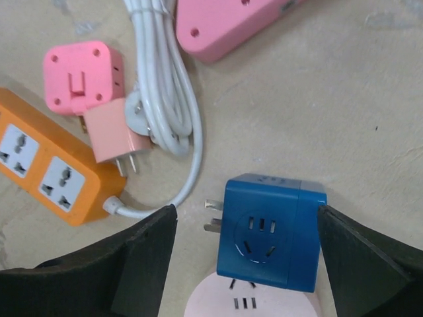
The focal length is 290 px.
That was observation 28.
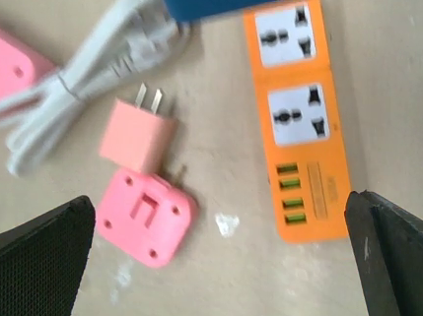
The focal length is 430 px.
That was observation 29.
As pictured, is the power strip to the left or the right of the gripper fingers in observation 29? right
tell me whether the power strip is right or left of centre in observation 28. left
